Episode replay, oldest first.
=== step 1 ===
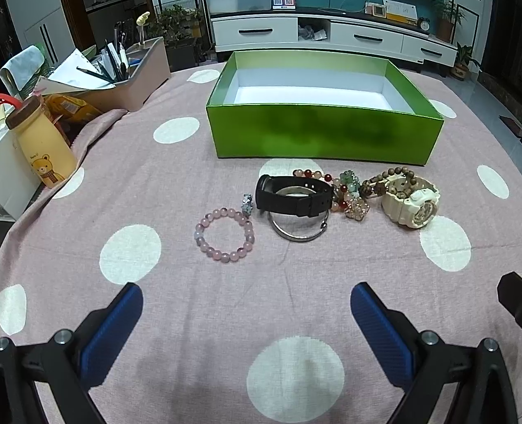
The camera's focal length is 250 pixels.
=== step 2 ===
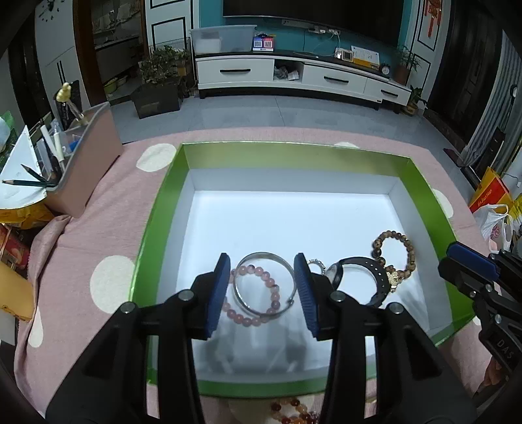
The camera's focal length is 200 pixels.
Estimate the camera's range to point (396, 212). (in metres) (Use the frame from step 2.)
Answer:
0.233
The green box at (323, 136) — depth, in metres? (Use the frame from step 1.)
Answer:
0.268
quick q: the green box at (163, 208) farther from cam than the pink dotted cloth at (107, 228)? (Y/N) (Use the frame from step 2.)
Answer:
N
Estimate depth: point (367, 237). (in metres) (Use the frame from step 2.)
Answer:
0.211
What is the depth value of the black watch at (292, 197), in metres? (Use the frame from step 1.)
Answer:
0.216
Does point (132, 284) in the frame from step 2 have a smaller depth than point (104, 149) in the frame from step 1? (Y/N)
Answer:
Y
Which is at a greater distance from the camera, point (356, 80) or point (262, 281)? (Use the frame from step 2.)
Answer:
point (356, 80)
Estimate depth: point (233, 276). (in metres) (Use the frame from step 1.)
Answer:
0.211
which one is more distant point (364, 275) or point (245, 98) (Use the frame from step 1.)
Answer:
point (245, 98)
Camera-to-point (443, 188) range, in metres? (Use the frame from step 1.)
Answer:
0.260
